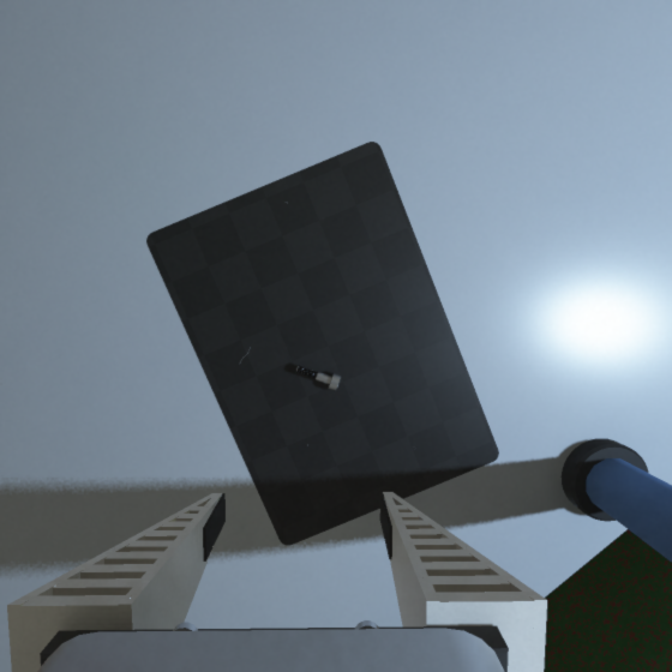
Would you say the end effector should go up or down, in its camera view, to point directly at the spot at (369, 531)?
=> down
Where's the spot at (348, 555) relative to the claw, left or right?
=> right
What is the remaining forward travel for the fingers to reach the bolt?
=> 27.1 cm
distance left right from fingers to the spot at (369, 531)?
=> 5.5 cm right
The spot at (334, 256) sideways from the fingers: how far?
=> 1.5 cm right
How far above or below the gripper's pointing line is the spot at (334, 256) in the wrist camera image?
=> 12.8 cm up
